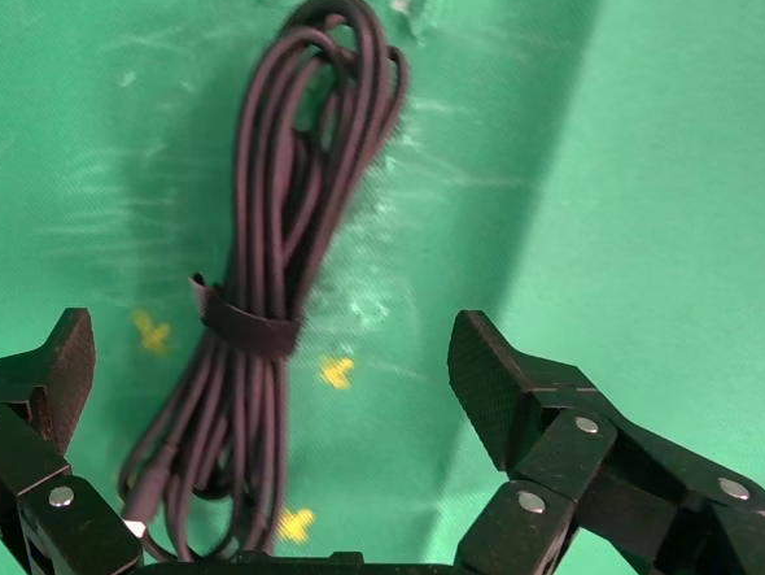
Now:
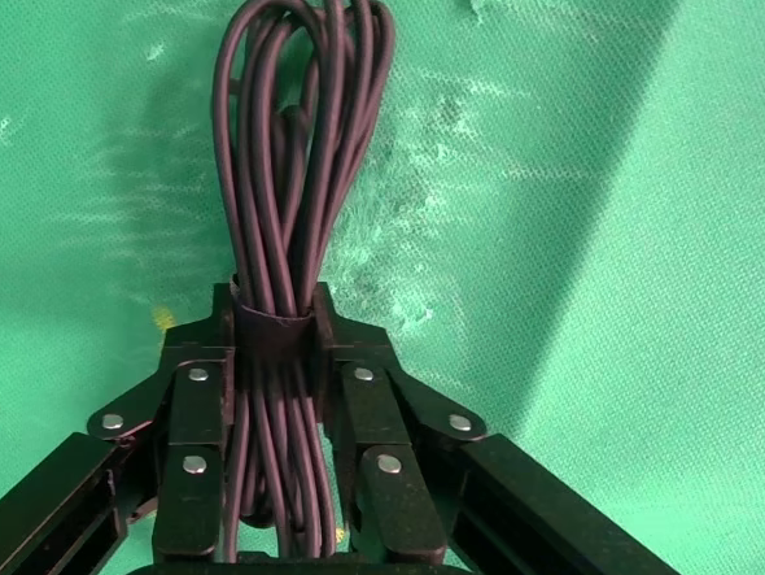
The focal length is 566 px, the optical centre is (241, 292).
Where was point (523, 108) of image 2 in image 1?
[463, 123]
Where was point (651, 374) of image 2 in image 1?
[589, 361]
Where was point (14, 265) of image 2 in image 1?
[5, 275]
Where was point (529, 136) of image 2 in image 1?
[469, 148]
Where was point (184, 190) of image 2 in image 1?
[158, 203]
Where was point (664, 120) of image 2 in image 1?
[590, 131]
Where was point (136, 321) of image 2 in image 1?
[117, 323]
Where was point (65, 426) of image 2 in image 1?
hidden
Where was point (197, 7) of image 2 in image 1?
[164, 37]
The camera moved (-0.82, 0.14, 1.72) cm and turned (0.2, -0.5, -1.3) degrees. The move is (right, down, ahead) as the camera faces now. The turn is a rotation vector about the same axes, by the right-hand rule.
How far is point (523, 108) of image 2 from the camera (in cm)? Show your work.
Match in image 1: (463, 123)
Lens distortion: small
With the camera's turn undone = (463, 123) rotated by (-0.2, 0.5, 1.3) degrees = (472, 130)
Shift in x = 472 - 523 = -51 px
Pixels from centre = 472 - 241 = 231 px
Depth = (focal length * move right - pixels from centre * move ahead) / shift = (566 * (-0.82) - 231 * 1.72) / (-51) = (-464.12 - 397.32) / (-51) = -861.44 / (-51) = 16.9 cm
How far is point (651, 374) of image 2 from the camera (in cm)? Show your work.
Match in image 1: (589, 361)
Lens distortion: small
With the camera's turn undone = (589, 361) rotated by (-0.2, 0.5, 1.3) degrees = (594, 371)
Shift in x = 594 - 651 = -57 px
Pixels from centre = 594 - 241 = 353 px
Depth = (focal length * move right - pixels from centre * move ahead) / shift = (566 * (-0.82) - 353 * 1.72) / (-57) = (-464.12 - 607.16) / (-57) = -1071.28 / (-57) = 18.8 cm
